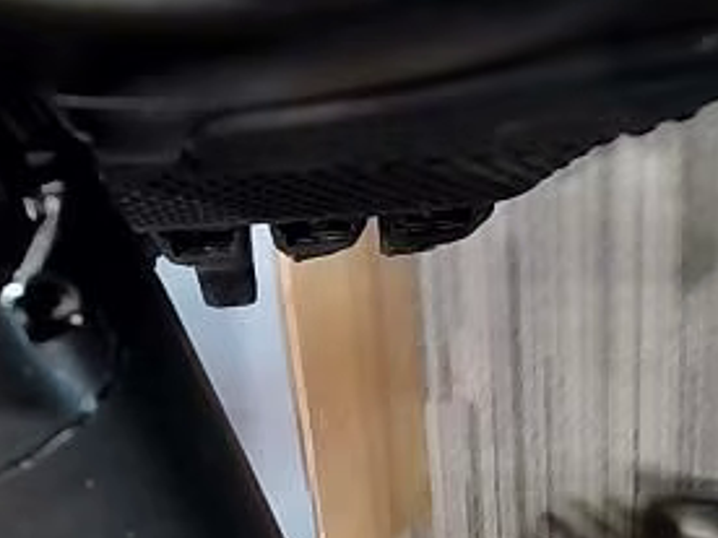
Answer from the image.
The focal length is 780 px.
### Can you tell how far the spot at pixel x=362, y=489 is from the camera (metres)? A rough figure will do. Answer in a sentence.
The range from the camera to the spot at pixel x=362, y=489 is 0.64 m.

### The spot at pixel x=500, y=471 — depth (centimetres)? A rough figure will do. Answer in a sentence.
The spot at pixel x=500, y=471 is at a depth of 67 cm.

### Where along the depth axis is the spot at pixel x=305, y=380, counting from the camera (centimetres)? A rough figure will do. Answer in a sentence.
Looking through the camera, the spot at pixel x=305, y=380 is about 58 cm away.

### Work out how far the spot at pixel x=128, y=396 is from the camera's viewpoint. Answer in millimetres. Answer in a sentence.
The estimated depth of the spot at pixel x=128, y=396 from the camera is 59 mm.

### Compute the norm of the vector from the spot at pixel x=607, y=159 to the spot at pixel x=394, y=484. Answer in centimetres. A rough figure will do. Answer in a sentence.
The distance of the spot at pixel x=607, y=159 from the spot at pixel x=394, y=484 is about 30 cm.

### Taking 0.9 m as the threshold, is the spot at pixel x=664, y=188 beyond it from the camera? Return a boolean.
false

